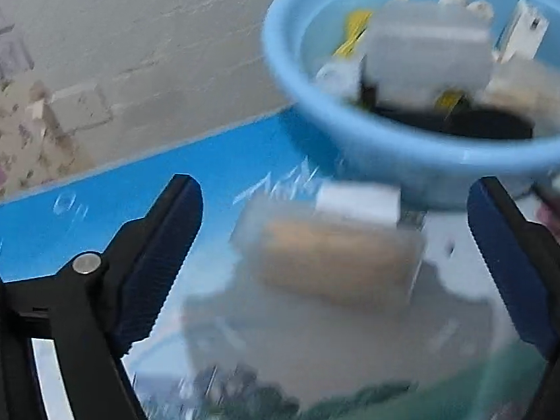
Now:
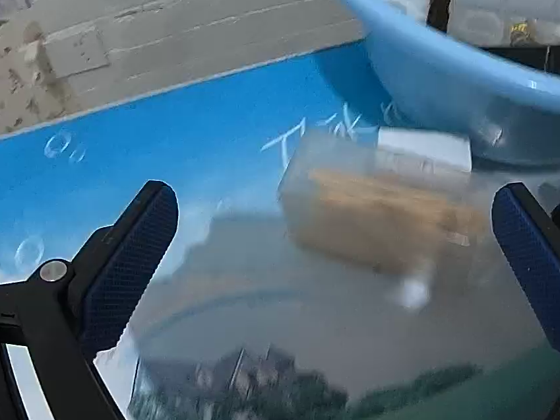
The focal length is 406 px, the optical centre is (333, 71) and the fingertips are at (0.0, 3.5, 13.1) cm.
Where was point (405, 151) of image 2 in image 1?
[340, 204]
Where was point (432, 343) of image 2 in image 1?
[372, 361]
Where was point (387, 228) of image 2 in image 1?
[329, 267]
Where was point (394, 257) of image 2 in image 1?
[336, 290]
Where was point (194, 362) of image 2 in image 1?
[179, 376]
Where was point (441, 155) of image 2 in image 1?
[371, 206]
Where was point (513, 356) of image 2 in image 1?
[444, 375]
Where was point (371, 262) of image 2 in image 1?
[318, 294]
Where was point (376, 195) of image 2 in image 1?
[319, 240]
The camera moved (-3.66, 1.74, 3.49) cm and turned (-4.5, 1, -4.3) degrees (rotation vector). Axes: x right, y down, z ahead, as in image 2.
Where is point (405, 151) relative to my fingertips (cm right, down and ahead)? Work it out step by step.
Match in image 1: (340, 204)
Lens distortion: small
Corrected for the turn = (340, 204) rotated by (4.5, -1, 4.3) degrees = (324, 169)
Shift in x = 324 - 405 = -81 px
Pixels from centre = 324 - 333 = -9 px
Depth = (focal length × move right - pixels from centre × move ahead) / shift = (406 × (-3.66) - (-9) × 3.49) / (-81) = (-1485.96 - (-31.41)) / (-81) = -1454.55 / (-81) = 18.0 cm
Right of the camera = (x - centre x) × depth / focal length = (405 - 333) × 18.0 / 406 = 3.2 cm
Down from the camera = (y - centre y) × depth / focal length = (151 - 71) × 18.0 / 406 = 3.5 cm
From the fingertips = (right, down, depth) - fingertips = (3.2, 3.5, 18.0) - (0.0, 3.5, 13.1) = (3.2, 0.0, 4.9) cm
Between the fingers? no
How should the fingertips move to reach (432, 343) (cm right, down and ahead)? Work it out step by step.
Match in image 1: (372, 361)
Lens distortion: too large to triangulate
Estimated depth ≈ 14.2 cm
Right of the camera ≈ 4.3 cm
Down from the camera ≈ 11.7 cm
From the fingertips = (right, down, depth) - fingertips = (4.3, 11.7, 14.2) - (0.0, 3.5, 13.1) = (4.3, 8.2, 1.1) cm
Between the fingers? no
